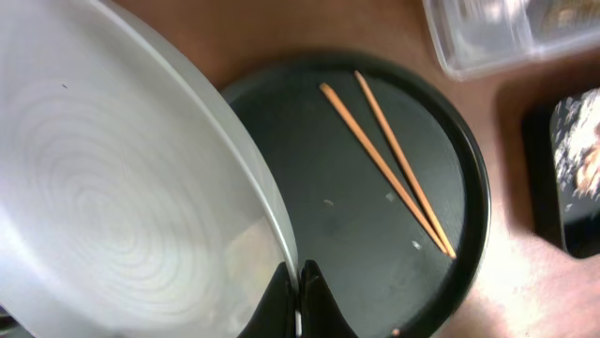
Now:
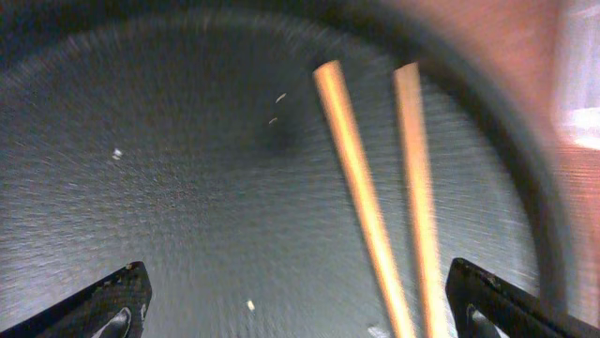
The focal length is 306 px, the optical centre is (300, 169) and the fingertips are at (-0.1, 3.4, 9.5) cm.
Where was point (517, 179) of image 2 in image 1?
[424, 104]
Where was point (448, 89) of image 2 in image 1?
[380, 76]
